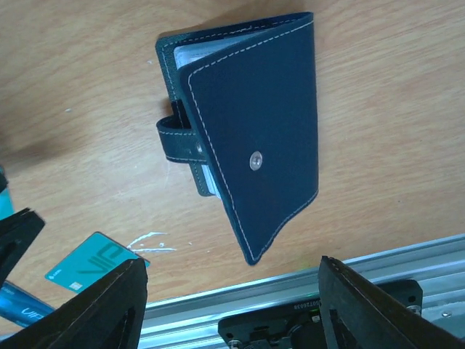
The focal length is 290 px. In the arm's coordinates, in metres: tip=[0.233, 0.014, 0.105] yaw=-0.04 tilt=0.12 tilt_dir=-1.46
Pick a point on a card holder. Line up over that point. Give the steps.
Card holder: at (241, 80)
Spot straight below the gripper: (231, 206)
Offset right in the picture: about 0.004 m
Offset up in the picture: about 0.048 m
Picture right, in the arm's axes = (cos(yaw), sin(yaw)) = (cos(-0.04), sin(-0.04)) = (0.999, -0.040)
Picture up, in the arm's axes = (-sin(yaw), cos(yaw)) = (0.040, 0.999)
Move = offset right * picture right + offset up * picture up = 0.004 * (0.999, -0.040) + 0.048 * (0.040, 0.999) = (0.006, 0.048) m
Target = tip + move = (0.233, 0.014) + (0.006, 0.048) = (0.239, 0.062) m
Length of the move = sqrt(0.006^2 + 0.048^2) = 0.048 m
Lined up before the move (within 0.02 m)? 0.048 >= 0.02, so no
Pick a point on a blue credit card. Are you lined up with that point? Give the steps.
Blue credit card: at (99, 254)
Spot straight below the gripper: (231, 206)
Offset right in the picture: about -0.109 m
Offset up in the picture: about -0.103 m
Picture right, in the arm's axes = (cos(yaw), sin(yaw)) = (cos(-0.04), sin(-0.04)) = (0.999, -0.040)
Picture up, in the arm's axes = (-sin(yaw), cos(yaw)) = (0.040, 0.999)
Move = offset right * picture right + offset up * picture up = -0.109 * (0.999, -0.040) + (-0.103) * (0.040, 0.999) = (-0.113, -0.099) m
Target = tip + move = (0.233, 0.014) + (-0.113, -0.099) = (0.120, -0.085) m
Length of the move = sqrt((-0.113)^2 + (-0.099)^2) = 0.150 m
Lined up (within 0.02 m)? 0.150 >= 0.02, so no
